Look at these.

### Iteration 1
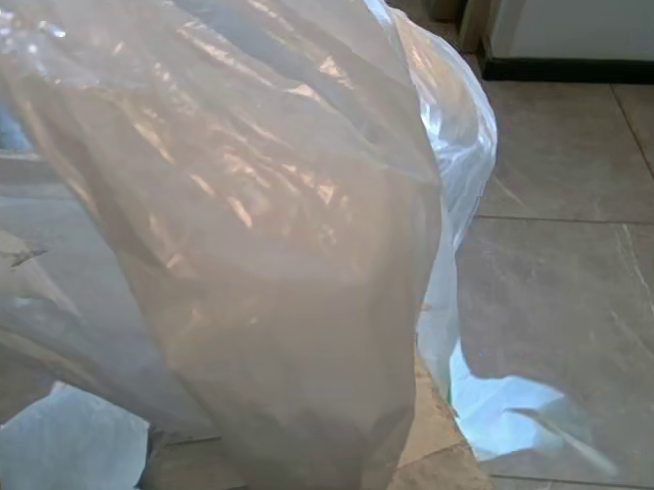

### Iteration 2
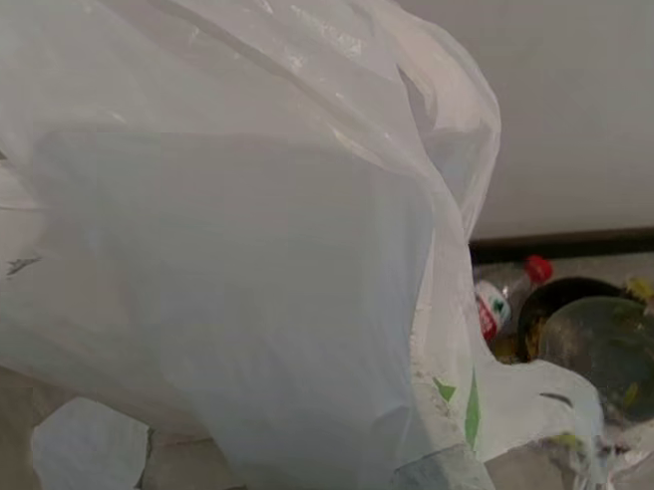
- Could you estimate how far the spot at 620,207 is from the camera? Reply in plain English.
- I'd estimate 83.7 cm.
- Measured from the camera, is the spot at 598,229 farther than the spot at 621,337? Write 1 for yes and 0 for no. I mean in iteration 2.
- 1
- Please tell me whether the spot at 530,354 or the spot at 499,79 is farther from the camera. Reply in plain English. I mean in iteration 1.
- It would be the spot at 499,79.
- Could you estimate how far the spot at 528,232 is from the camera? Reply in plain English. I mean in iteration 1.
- Estimated at 103.0 cm.
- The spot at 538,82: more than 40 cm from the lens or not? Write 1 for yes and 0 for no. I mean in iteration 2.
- 1
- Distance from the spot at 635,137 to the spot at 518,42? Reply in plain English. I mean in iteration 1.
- Around 26.2 cm.
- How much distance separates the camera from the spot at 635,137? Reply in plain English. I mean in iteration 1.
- Looks like 119.6 cm.
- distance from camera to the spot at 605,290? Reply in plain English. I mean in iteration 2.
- Looks like 78.4 cm.
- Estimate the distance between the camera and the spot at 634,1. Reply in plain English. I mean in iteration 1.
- 118.6 cm or so.
